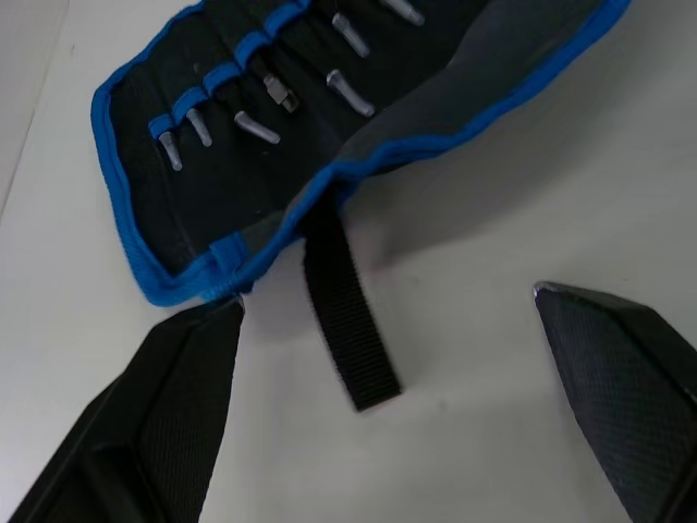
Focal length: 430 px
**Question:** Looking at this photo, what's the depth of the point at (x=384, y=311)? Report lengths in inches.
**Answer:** The z-distance from the camera to the point at (x=384, y=311) is 4.6 inches.

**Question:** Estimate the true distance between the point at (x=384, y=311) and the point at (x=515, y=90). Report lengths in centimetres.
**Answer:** A string stretched from the point at (x=384, y=311) to the point at (x=515, y=90) would measure 6.2 centimetres.

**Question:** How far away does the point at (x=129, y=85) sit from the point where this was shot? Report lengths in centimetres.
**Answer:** The depth of the point at (x=129, y=85) is 18.9 centimetres.

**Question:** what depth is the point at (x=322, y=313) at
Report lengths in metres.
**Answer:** The estimated depth of the point at (x=322, y=313) from the camera is 0.114 metres.

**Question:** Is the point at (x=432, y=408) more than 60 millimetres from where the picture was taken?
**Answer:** Yes

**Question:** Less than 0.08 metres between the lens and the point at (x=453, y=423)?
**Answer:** No

